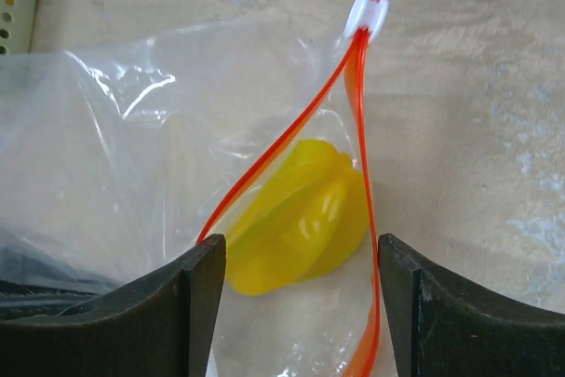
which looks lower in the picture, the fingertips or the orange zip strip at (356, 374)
The orange zip strip at (356, 374) is lower in the picture.
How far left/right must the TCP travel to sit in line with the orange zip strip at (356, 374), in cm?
Maybe 2.8 cm to the right.
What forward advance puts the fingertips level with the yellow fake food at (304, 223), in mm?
14 mm from the fingertips.
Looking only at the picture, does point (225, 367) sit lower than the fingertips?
Yes.
